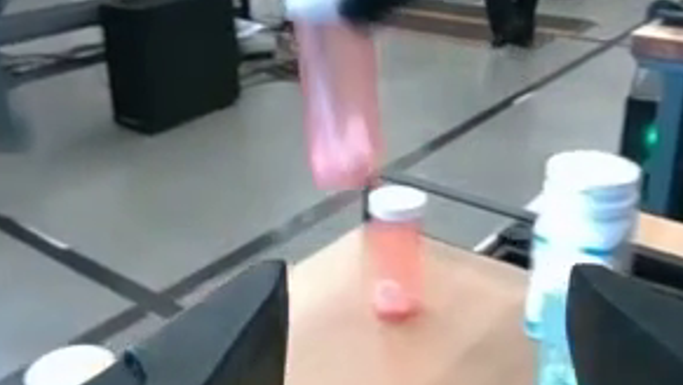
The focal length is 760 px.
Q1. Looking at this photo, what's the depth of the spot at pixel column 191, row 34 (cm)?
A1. Roughly 328.5 cm from the viewpoint.

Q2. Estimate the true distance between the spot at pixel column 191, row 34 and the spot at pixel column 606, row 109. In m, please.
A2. approx 1.932 m

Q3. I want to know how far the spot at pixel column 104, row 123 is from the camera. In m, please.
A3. The depth is 3.394 m.

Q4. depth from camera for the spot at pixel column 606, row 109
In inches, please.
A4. 138.6 in.

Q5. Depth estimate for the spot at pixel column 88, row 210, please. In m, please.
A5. 2.665 m.

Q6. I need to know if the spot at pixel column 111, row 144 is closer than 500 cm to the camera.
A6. Yes.

